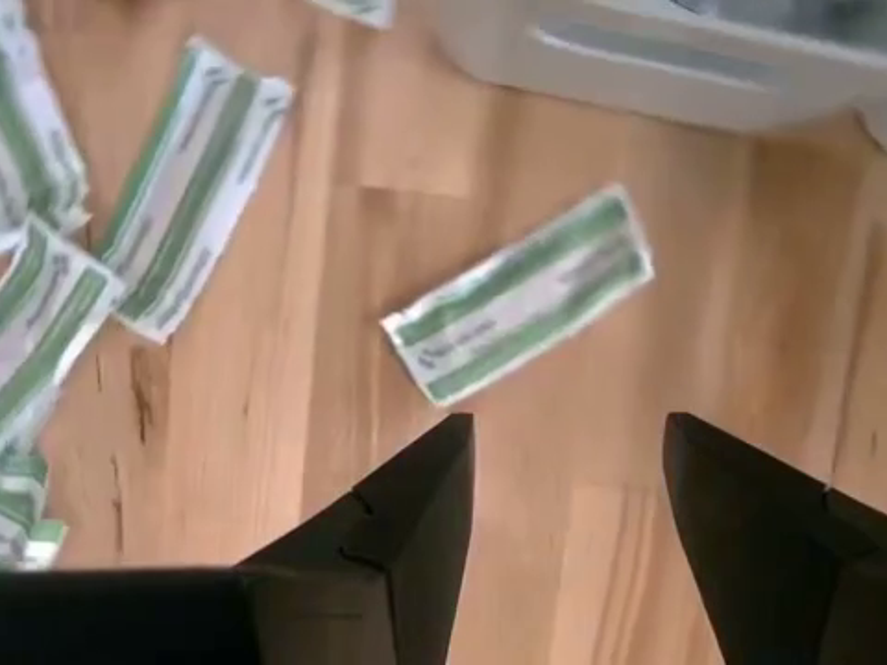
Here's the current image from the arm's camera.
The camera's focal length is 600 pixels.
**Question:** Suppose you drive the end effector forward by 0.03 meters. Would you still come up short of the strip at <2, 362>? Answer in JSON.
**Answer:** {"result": true}

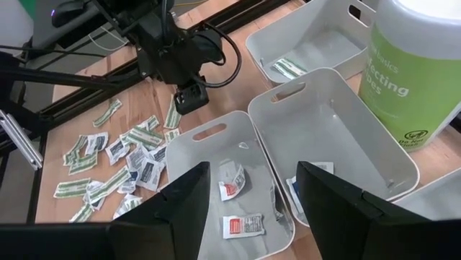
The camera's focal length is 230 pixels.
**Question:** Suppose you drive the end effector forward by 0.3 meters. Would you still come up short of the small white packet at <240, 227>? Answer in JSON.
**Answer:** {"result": false}

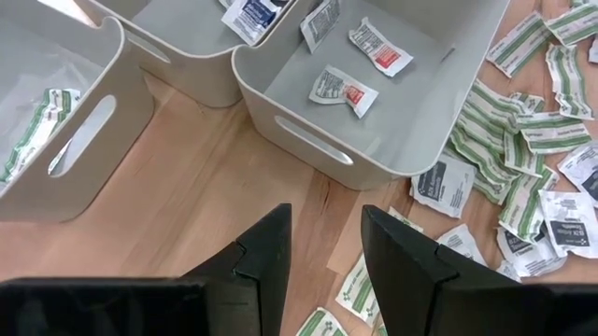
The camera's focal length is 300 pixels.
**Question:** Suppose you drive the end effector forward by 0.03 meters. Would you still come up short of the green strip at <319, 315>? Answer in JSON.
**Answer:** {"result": true}

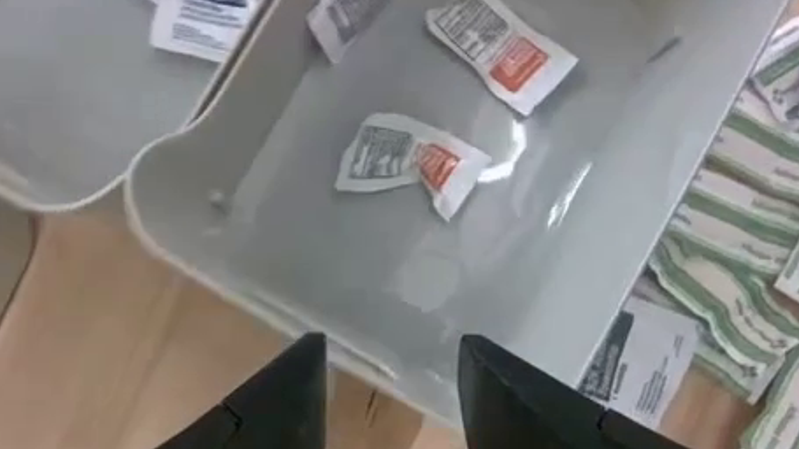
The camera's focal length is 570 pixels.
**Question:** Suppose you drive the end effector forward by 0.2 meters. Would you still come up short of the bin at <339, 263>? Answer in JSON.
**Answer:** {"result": false}

